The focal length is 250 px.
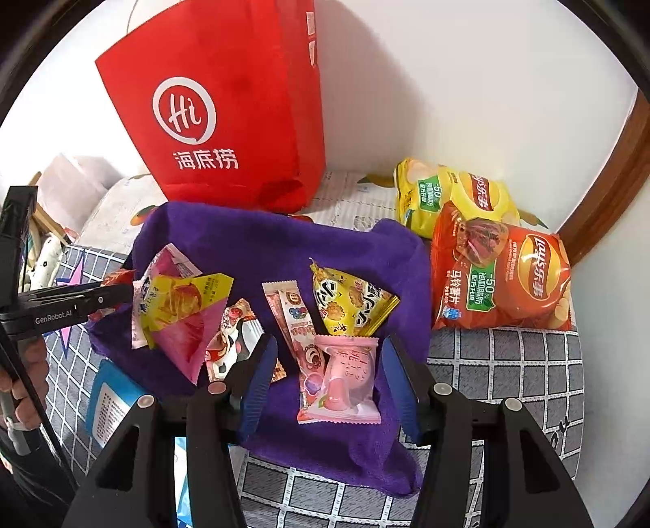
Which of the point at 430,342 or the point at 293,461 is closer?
the point at 293,461

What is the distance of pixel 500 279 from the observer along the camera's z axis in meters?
0.192

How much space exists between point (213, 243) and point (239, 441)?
0.250 meters

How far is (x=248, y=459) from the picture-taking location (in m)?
0.164

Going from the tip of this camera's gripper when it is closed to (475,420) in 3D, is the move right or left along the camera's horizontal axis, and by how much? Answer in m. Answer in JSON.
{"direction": "right", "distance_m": 0.044}

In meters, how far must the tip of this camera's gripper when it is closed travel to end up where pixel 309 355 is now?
0.062

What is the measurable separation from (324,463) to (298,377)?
0.078 metres

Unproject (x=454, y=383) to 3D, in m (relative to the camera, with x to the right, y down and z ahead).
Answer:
(0.111, 0.095, 0.190)

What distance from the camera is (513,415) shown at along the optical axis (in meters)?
0.051

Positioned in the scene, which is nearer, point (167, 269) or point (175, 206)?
point (167, 269)

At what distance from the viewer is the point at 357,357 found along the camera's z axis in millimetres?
182

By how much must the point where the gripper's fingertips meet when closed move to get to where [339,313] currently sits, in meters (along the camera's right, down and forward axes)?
(0.006, -0.008, 0.061)

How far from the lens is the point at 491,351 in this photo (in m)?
0.201

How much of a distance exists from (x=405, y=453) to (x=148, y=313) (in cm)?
24.3

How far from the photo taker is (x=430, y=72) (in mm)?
195

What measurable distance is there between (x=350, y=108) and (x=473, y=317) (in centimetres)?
27.6

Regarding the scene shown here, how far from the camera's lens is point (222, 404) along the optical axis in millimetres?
68

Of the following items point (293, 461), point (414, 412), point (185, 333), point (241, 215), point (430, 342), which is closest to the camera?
point (414, 412)

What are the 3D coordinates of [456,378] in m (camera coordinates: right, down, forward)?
(0.113, 0.092, 0.192)

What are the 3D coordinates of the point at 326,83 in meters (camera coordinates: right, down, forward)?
(-0.005, -0.233, 0.234)

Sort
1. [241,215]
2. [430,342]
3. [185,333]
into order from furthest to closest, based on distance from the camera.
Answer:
[241,215] > [430,342] > [185,333]

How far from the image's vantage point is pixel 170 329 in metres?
0.178

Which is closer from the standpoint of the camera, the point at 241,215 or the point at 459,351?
the point at 459,351

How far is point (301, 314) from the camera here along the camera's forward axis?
19.7 cm

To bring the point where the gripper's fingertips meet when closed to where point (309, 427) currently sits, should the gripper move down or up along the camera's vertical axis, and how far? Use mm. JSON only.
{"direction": "down", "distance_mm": 88}

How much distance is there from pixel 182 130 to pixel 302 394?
278mm

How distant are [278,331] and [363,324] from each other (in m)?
0.078
